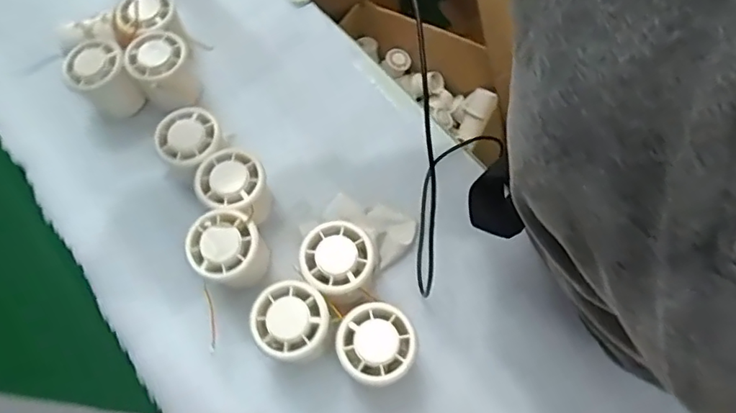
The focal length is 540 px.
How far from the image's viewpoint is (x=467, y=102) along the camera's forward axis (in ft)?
4.169

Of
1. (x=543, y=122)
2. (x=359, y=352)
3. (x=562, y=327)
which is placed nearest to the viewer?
(x=543, y=122)

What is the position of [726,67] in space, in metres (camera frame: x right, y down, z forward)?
(0.100, -0.039, 0.151)

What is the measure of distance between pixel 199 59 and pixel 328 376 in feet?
1.098

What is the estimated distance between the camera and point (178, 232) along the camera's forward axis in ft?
1.565

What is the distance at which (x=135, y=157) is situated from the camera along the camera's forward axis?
1.666 ft

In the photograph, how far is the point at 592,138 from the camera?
0.626 ft

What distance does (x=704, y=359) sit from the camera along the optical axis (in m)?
0.181

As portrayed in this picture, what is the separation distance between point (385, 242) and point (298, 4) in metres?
0.288

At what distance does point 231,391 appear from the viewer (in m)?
0.423

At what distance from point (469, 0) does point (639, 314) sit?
1.389 meters

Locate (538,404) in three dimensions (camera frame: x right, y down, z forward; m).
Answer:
(0.131, 0.153, 0.417)

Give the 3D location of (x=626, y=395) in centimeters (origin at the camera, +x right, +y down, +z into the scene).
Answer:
(19.3, 14.1, 40.5)

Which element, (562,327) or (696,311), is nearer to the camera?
(696,311)

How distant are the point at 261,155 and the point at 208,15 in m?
0.182

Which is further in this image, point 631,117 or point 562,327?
point 562,327

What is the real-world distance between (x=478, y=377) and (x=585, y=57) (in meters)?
0.313

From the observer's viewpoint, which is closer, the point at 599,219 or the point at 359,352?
the point at 599,219

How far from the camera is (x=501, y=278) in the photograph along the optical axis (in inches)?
17.83

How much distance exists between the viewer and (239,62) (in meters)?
0.563

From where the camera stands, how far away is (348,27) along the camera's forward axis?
50.05 inches

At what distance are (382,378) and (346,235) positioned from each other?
0.108m

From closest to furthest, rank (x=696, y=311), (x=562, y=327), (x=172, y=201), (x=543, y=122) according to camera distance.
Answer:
(x=696, y=311) < (x=543, y=122) < (x=562, y=327) < (x=172, y=201)
